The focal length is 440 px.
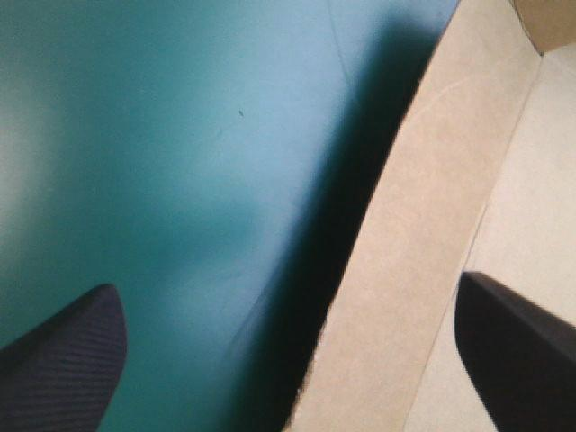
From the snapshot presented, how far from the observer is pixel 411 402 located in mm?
259

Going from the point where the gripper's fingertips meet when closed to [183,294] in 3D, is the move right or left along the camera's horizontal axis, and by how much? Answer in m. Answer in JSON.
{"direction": "left", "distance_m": 0.051}

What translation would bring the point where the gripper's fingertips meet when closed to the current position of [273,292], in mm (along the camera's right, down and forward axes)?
(-7, 20, 111)

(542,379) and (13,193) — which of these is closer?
(542,379)

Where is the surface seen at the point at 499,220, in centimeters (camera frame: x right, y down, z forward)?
(13.3, 1.7, 27.7)

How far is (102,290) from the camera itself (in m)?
0.109

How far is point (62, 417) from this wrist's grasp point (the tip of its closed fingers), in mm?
56

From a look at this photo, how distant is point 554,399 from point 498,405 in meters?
0.023

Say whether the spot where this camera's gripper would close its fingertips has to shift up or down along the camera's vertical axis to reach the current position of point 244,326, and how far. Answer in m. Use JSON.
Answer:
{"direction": "down", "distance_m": 0.036}

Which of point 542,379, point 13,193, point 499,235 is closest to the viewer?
point 542,379

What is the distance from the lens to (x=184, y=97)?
213 mm

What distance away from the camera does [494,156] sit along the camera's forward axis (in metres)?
0.270

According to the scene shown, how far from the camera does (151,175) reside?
209 millimetres

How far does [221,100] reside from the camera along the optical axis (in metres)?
0.219

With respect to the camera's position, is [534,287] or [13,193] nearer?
[13,193]

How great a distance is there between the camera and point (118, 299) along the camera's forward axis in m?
0.117

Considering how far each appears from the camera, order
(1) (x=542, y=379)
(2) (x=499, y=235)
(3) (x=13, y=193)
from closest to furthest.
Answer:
(1) (x=542, y=379)
(3) (x=13, y=193)
(2) (x=499, y=235)

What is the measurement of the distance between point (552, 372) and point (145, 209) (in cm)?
17.3

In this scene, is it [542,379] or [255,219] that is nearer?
[542,379]

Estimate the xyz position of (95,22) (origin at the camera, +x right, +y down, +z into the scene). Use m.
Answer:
(-0.084, -0.077, 0.200)

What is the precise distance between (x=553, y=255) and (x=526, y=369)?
240 millimetres

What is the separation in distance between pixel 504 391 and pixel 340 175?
6.06 inches

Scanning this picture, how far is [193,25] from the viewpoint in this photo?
0.213m

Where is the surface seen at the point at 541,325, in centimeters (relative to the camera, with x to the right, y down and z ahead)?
(5.0, 2.6, 8.8)

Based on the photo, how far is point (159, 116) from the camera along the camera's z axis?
0.210m

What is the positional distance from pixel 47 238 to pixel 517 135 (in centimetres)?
26.6
